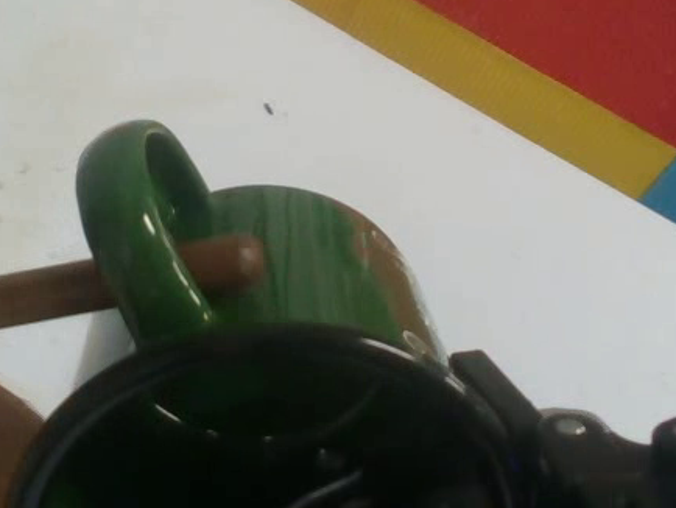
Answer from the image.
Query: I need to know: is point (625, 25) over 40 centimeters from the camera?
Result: Yes
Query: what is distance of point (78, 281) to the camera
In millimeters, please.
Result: 156 millimeters
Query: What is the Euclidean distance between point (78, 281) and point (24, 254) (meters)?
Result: 0.211 meters
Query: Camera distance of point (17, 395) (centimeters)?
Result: 31.7 centimeters
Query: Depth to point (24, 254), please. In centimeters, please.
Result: 35.3 centimeters
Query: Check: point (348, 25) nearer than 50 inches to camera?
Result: Yes
